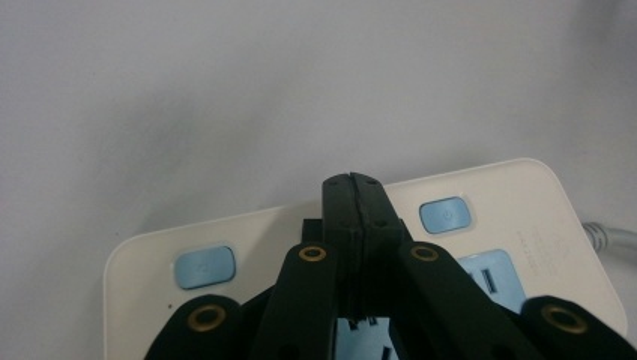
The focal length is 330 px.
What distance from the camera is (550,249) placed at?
4.53 inches

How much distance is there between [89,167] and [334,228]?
0.419ft

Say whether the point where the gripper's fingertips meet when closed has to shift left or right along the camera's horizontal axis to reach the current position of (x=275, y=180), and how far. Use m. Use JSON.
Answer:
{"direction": "left", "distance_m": 0.029}

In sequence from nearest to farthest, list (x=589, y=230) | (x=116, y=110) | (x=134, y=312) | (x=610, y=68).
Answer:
(x=134, y=312), (x=589, y=230), (x=116, y=110), (x=610, y=68)

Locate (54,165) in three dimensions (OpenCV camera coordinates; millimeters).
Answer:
(-118, -7, 145)

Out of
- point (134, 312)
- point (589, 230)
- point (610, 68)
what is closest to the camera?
point (134, 312)

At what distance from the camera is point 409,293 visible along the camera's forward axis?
65mm

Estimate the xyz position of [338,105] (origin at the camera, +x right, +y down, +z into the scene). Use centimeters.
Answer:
(1.0, -3.8, 16.5)

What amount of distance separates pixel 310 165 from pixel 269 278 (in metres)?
0.061

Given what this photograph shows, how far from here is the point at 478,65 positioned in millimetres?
179

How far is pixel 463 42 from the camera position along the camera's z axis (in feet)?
0.604

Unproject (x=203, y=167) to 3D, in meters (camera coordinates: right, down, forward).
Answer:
(-0.053, -0.006, 0.149)

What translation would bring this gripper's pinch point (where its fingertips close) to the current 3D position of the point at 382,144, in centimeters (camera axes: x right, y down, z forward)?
(2.1, -2.5, 4.6)

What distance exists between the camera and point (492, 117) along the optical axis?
168mm

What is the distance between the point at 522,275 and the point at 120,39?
212mm

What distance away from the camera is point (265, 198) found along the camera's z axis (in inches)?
5.75

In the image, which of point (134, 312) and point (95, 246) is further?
point (95, 246)

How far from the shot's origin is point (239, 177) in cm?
14.9

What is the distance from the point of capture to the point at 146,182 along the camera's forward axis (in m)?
0.145

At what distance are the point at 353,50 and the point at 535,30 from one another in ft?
0.365

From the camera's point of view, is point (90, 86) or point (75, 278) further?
point (90, 86)

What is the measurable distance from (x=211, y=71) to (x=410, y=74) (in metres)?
0.105

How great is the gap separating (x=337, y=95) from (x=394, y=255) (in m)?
0.112

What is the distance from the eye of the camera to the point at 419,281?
62 mm

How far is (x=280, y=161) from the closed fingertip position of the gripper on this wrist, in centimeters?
5.1

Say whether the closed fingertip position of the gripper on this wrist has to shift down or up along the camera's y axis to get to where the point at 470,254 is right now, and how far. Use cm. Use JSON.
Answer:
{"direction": "down", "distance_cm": 1.8}
